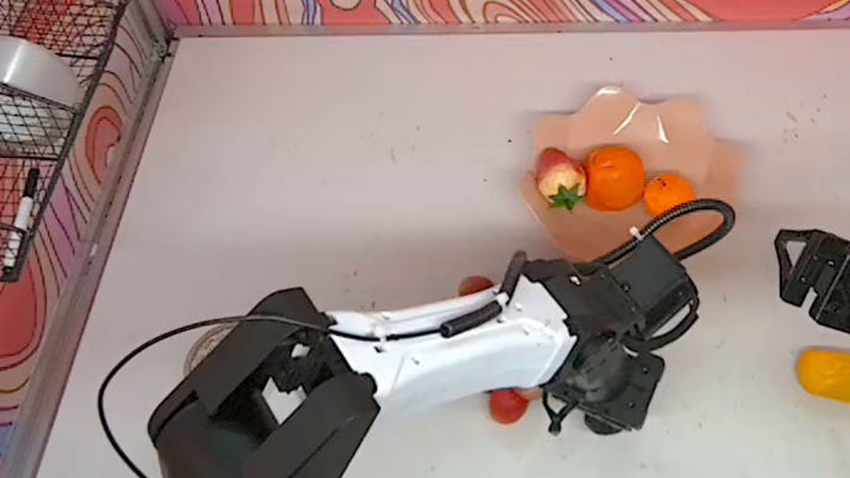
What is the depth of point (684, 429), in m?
0.891
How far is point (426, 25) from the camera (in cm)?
127.7
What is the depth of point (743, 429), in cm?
89.2
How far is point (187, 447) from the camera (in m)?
0.480
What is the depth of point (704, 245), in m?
0.792
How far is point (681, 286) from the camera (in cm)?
71.6
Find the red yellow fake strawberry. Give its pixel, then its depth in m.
(558, 178), 0.987 m
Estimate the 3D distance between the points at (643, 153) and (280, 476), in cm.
67.3
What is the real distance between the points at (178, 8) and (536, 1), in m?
0.495
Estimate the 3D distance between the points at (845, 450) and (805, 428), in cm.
4.2
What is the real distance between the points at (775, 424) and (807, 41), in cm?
58.5
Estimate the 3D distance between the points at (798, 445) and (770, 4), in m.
0.615
